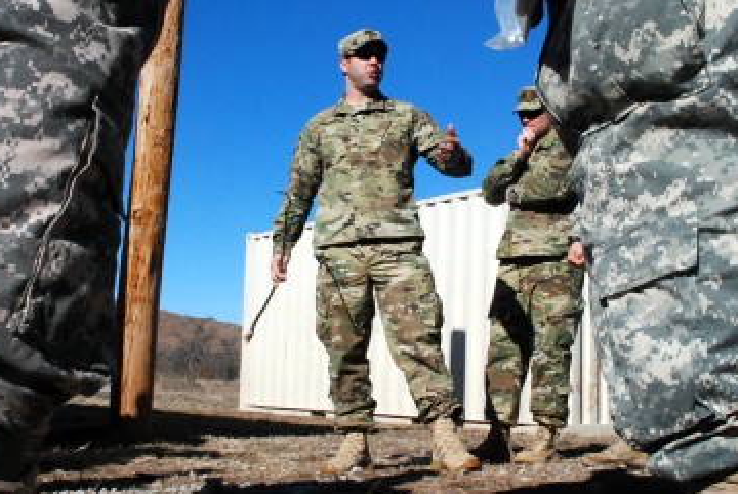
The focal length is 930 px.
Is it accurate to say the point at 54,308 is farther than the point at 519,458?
No

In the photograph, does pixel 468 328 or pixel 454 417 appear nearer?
pixel 454 417

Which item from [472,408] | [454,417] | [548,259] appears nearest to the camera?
[454,417]

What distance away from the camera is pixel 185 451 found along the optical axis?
5.72 meters

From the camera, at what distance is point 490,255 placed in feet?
33.3

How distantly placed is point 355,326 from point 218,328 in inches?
1227

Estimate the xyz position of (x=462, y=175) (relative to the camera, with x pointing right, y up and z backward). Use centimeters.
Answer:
(55, 42, -548)

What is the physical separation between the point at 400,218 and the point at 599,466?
5.54ft

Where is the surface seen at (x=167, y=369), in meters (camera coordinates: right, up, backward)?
(-5.62, -3.42, -26.81)

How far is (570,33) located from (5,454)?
99 centimetres

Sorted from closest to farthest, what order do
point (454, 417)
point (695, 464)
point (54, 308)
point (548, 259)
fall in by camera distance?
point (54, 308)
point (695, 464)
point (454, 417)
point (548, 259)

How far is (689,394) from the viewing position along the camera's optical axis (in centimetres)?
122

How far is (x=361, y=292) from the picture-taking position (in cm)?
521

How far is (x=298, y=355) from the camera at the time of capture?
1352 cm

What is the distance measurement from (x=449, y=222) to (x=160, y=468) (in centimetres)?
655

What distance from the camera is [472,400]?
409 inches

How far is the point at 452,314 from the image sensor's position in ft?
35.4

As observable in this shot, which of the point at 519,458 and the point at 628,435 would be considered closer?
the point at 628,435

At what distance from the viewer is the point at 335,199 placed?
5.42m

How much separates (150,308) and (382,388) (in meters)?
5.64

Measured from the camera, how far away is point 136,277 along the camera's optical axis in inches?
251

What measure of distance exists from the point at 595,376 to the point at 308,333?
5542mm

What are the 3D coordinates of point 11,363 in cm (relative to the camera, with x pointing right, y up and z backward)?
(-37, -12, -101)
